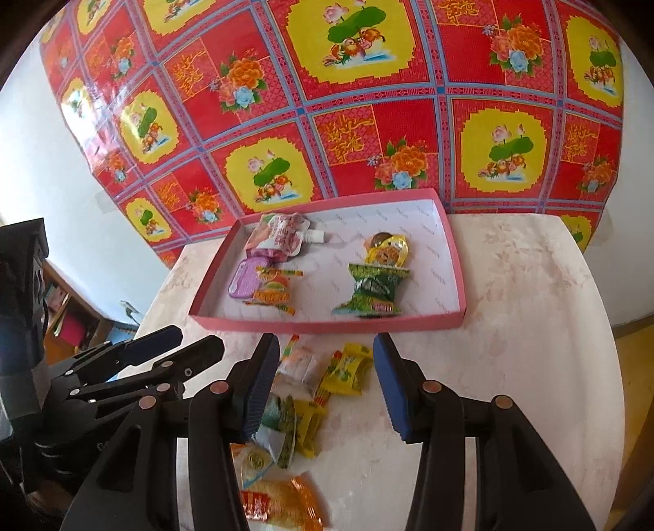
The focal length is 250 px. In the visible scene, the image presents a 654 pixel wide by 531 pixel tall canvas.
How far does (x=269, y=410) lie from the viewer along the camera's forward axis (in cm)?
15.6

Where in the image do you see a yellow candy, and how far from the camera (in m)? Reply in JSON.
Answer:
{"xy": [348, 374], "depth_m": 0.181}

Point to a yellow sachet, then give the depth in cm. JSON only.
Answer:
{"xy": [386, 253], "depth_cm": 24.2}

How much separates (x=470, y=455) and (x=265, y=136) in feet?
1.200

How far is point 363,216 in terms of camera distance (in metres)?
0.319

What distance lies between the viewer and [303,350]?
0.672ft

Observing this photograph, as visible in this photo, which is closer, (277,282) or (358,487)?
(358,487)

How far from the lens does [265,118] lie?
9.36 inches

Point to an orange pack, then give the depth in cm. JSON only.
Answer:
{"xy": [271, 288], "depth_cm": 25.1}

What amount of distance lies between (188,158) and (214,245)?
0.507 ft

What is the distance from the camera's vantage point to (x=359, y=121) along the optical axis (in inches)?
9.01

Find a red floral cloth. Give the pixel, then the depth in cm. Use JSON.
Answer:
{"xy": [368, 102], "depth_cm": 20.9}

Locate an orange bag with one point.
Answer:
[282,505]

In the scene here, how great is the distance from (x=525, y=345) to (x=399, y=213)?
0.214 metres

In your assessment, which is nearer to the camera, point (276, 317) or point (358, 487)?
point (358, 487)

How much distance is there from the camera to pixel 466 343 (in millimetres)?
181

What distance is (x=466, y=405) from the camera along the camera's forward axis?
0.222 feet

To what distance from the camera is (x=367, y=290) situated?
0.203 meters

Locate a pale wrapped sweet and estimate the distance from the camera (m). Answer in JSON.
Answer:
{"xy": [300, 363], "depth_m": 0.193}

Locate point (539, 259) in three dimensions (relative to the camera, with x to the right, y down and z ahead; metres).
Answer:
(0.226, -0.015, 0.197)

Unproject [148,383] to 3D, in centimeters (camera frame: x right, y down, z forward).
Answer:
(-9.0, 5.5, 9.3)

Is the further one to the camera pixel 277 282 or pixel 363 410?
pixel 277 282

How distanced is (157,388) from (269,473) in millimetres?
134
